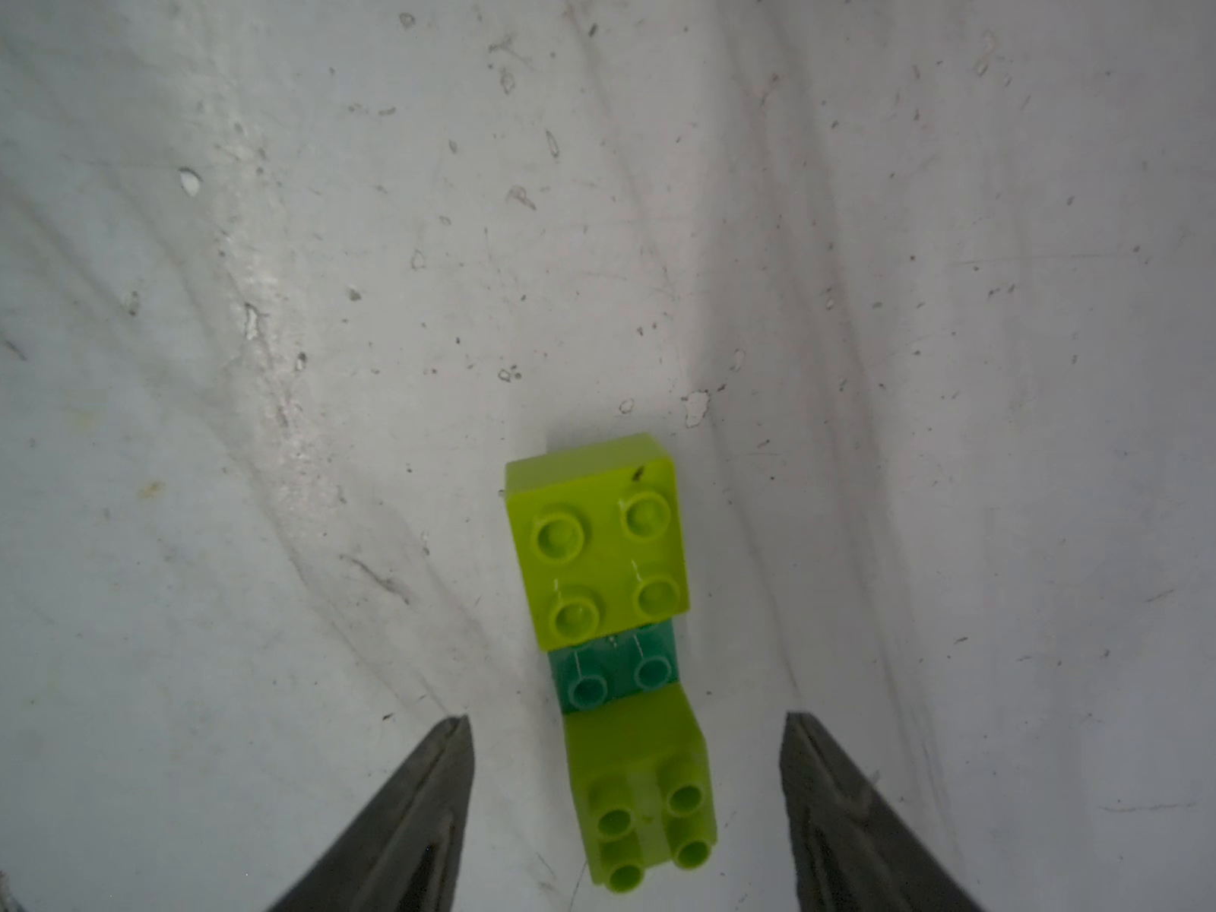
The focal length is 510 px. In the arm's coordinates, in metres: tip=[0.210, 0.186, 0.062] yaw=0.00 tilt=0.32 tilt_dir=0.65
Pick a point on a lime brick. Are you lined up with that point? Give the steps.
Lime brick: at (590, 498)
Spot straight below the gripper: (600, 650)
Gap right in the image ≈ -0.005 m
Gap up in the image ≈ 0.042 m
Image right, in the arm's axes = (cos(yaw), sin(yaw)) = (cos(0.00), sin(0.00)) = (1.000, 0.000)
Image up, in the arm's axes = (-sin(yaw), cos(yaw)) = (0.000, 1.000)
Move = gap right · image right + gap up · image up = -0.005 · (1.000, 0.000) + 0.042 · (0.000, 1.000) = (-0.005, 0.042) m
Target = tip + move = (0.210, 0.186) + (-0.005, 0.042) = (0.205, 0.228) m
Length of the move = √((-0.005)² + 0.042²) = 0.042 m
Lined up (within 0.02 m)? 0.042 ≥ 0.02, so no
